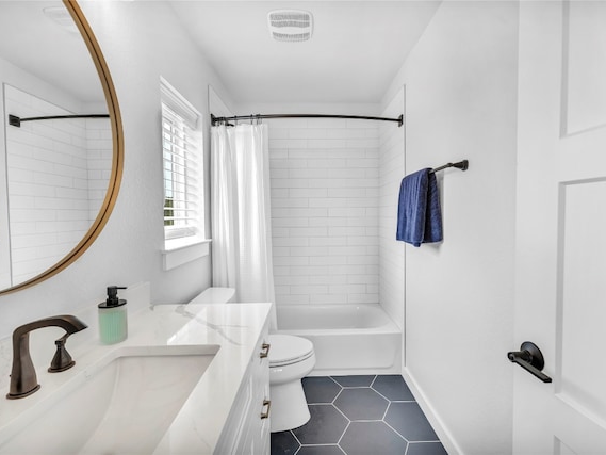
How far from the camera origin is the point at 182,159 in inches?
86.3

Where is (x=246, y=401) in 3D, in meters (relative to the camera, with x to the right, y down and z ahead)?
(-0.15, 0.48, 0.92)

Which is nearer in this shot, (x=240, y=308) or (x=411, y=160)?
(x=240, y=308)

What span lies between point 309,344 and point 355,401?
1.75ft

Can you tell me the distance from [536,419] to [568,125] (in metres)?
0.66

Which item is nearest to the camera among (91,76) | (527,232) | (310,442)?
(527,232)

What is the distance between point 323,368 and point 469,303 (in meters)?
1.49

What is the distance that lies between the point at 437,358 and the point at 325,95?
2.38 metres

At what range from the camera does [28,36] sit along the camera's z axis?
0.85 m

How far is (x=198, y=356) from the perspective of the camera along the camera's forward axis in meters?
0.99

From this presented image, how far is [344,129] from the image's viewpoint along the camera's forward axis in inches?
129

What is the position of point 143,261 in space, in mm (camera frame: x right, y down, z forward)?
(-690, 148, 1465)

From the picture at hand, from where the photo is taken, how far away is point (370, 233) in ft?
10.9

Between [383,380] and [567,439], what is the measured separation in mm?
2014

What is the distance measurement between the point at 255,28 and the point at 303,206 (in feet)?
5.56

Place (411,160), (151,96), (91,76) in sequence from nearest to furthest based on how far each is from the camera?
(91,76), (151,96), (411,160)

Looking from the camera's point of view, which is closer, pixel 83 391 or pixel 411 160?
pixel 83 391

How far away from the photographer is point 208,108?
243 centimetres

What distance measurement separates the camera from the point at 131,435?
2.71ft

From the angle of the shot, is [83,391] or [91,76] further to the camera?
[91,76]

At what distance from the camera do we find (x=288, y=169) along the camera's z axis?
3.32 metres

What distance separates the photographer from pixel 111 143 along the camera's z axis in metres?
1.17

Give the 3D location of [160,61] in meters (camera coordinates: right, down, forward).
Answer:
(-0.69, -0.81, 1.65)
